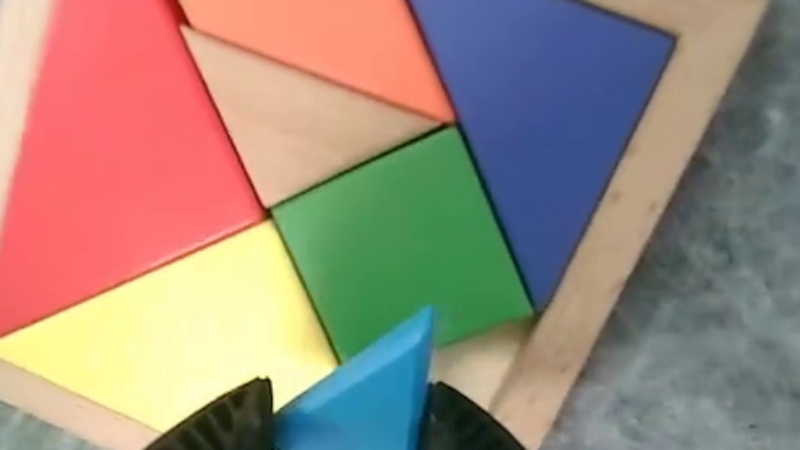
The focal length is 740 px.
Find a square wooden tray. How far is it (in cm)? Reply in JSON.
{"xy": [658, 194], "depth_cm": 12.2}
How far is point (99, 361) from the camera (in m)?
0.160
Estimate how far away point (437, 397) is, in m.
0.118
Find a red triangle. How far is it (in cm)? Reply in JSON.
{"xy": [114, 163], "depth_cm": 14.6}
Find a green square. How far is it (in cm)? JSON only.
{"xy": [406, 234], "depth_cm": 13.4}
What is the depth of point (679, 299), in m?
0.133
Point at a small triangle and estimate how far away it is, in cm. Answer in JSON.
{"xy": [365, 445], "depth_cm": 11.7}
